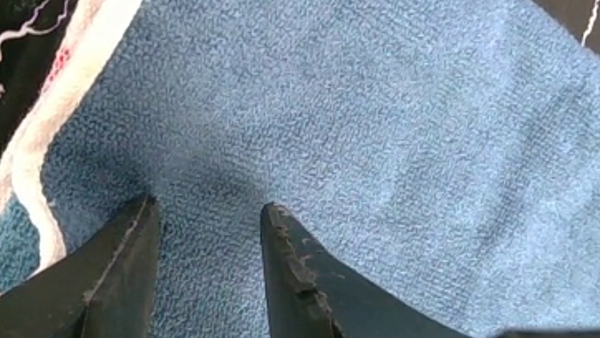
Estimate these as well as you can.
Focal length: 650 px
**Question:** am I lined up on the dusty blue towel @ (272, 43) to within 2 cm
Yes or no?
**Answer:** no

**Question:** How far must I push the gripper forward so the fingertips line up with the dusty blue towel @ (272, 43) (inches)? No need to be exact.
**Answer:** approximately 1 in

